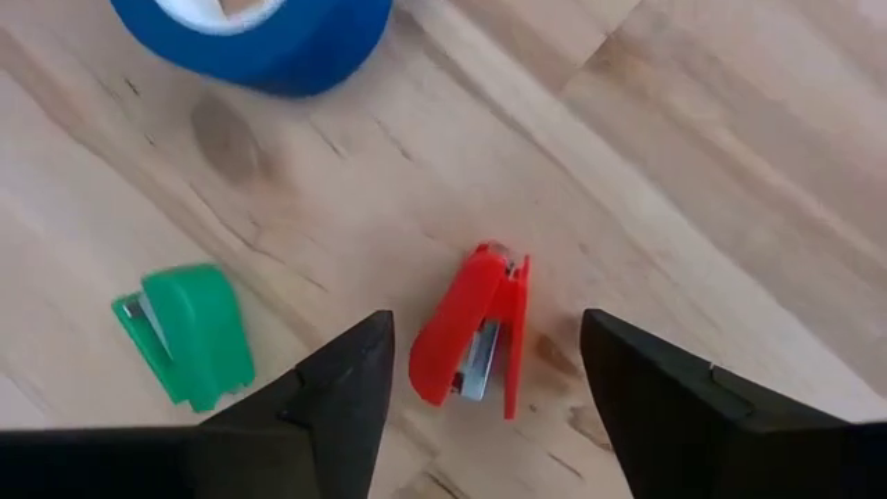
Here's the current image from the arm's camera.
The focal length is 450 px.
**Question:** Distance from the end of the fingers to the deep blue tape roll, please. Use mm. A rough figure will do.
**Answer:** 81

**Question:** By how much, and which way, is the bright red stapler at 471,330 off to the side of the gripper, in mm? A rough figure will do. Use signs: + is right.
**Answer:** -6

**Question:** Which horizontal and vertical shift centers the end effector on the green stapler at 187,333, in mm? A rough figure will do. Count right and up as positive.
**Answer:** -79, -5

